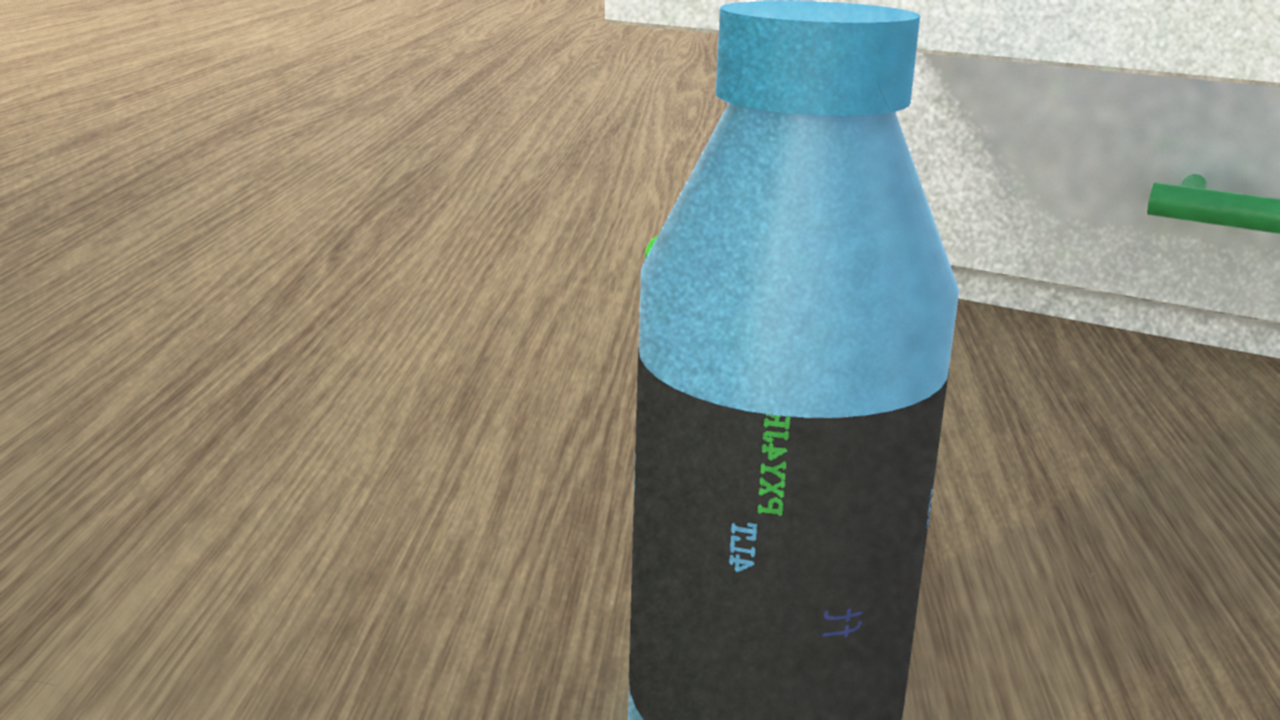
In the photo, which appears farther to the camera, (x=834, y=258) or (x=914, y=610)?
(x=914, y=610)

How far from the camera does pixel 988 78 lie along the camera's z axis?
0.444m

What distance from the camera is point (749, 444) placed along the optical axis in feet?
0.598

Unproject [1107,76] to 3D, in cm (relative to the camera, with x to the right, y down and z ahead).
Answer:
(16.4, -10.0, 42.3)

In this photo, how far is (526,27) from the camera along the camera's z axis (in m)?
1.283

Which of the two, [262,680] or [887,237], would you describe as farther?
[262,680]

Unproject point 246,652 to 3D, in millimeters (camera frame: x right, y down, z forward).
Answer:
(-84, 62, 257)

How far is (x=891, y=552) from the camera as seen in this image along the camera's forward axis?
194mm

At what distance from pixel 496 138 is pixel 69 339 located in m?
0.373

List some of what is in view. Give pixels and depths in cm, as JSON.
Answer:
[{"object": "bottle", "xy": [790, 384], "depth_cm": 17.7}]

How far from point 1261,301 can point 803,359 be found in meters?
0.314

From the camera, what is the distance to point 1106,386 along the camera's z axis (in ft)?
1.334

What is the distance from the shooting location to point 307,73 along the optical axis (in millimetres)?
964

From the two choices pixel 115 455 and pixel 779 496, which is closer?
pixel 779 496

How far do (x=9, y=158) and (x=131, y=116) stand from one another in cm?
12.8

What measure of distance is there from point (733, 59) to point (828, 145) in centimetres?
1.9

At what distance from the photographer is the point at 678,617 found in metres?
0.201

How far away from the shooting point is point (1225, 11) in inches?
8.95
